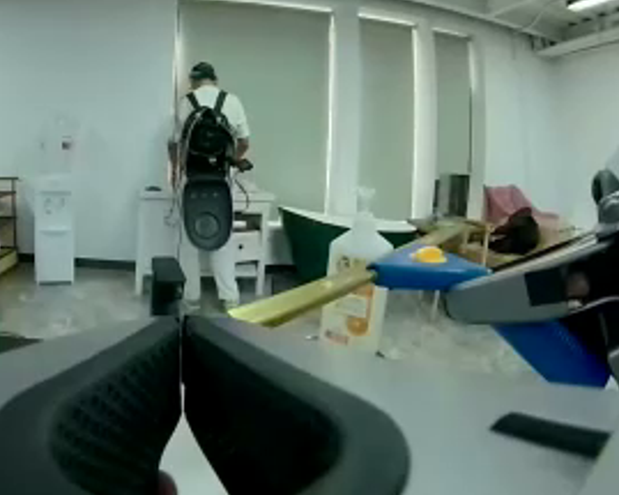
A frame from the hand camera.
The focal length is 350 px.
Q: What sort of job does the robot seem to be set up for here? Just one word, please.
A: Cleaning
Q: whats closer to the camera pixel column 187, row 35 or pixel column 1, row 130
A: Pixel column 1, row 130
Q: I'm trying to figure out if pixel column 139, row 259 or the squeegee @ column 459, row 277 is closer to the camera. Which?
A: The squeegee @ column 459, row 277
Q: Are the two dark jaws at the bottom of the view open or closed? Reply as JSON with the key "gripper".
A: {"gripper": "closed"}
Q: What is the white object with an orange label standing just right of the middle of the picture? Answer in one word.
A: Bottle
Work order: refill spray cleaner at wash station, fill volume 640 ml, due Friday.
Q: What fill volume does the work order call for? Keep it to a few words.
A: 640 ml
